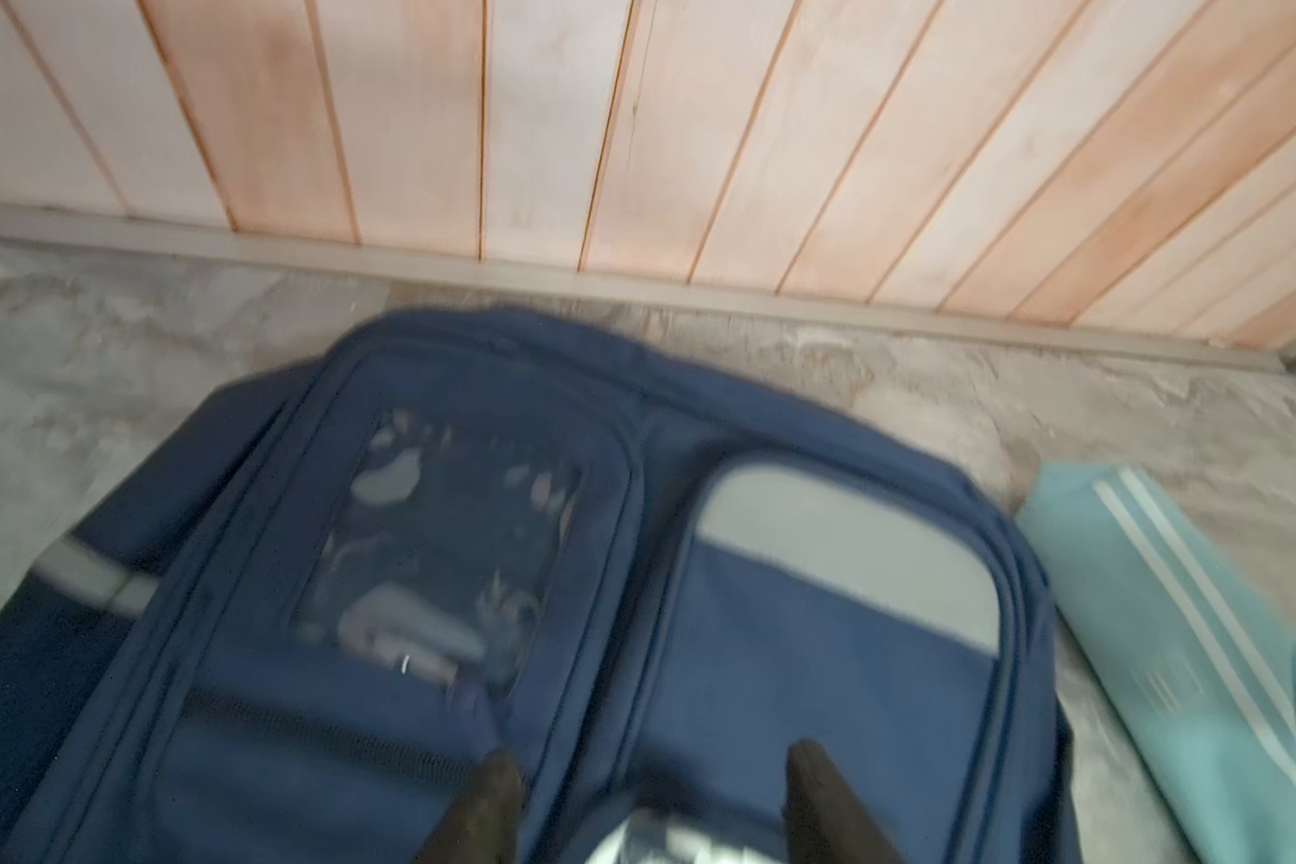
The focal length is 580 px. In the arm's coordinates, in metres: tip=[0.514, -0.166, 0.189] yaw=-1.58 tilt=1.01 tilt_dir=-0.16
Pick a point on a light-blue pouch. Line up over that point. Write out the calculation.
Light-blue pouch: at (1184, 627)
Spot straight below the gripper: (561, 792)
Offset right in the picture ≈ 0.323 m
Offset up in the picture ≈ 0.070 m
Picture right, in the arm's axes = (cos(yaw), sin(yaw)) = (cos(-1.58), sin(-1.58)) = (-0.009, -1.000)
Picture up, in the arm's axes = (-sin(yaw), cos(yaw)) = (1.000, -0.009)
Move = offset right × picture right + offset up × picture up = 0.323 × (-0.009, -1.000) + 0.070 × (1.000, -0.009) = (0.067, -0.324) m
New position = tip + move = (0.514, -0.166) + (0.067, -0.324) = (0.581, -0.490) m
Distance to move = √(0.067² + (-0.324)²) = 0.331 m
Lined up before the move (within 0.02 m)? 0.331 ≥ 0.02, so no
